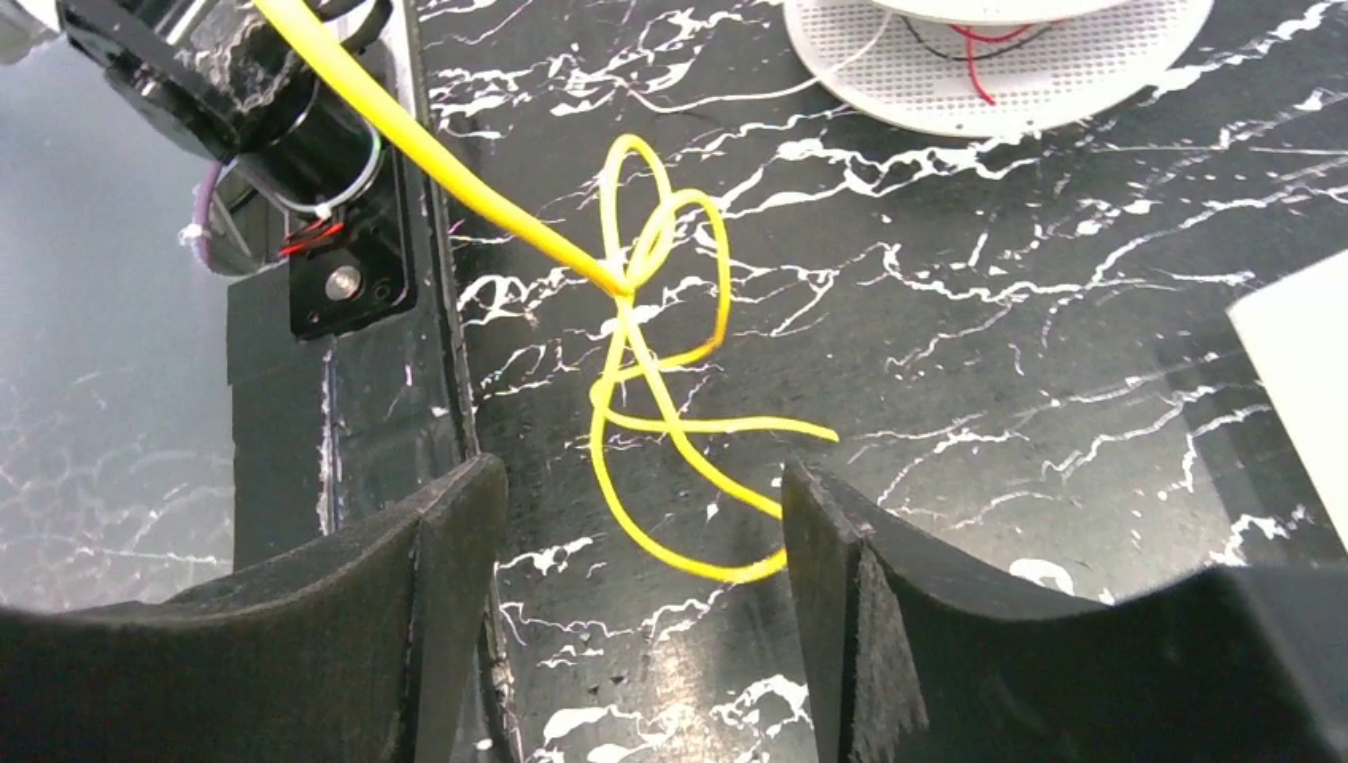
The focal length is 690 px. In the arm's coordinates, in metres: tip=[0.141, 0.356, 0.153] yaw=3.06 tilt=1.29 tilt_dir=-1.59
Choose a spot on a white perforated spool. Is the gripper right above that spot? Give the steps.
White perforated spool: pixel (1107, 51)
Spot straight below the gripper: (731, 567)
Error right in the picture ≈ 0.185 m
Error up in the picture ≈ 0.220 m
Picture right, in the arm's axes = (cos(yaw), sin(yaw)) = (cos(3.06), sin(3.06)) = (-0.997, 0.082)
Picture up, in the arm's axes = (-sin(yaw), cos(yaw)) = (-0.082, -0.997)
Move = error right × picture right + error up × picture up = 0.185 × (-0.997, 0.082) + 0.220 × (-0.082, -0.997) = (-0.202, -0.204) m
Goal = tip + move = (0.141, 0.356) + (-0.202, -0.204) = (-0.061, 0.152) m
Distance to move = √((-0.202)² + (-0.204)²) = 0.287 m
Lined up (within 0.02 m)? 0.287 ≥ 0.02, so no
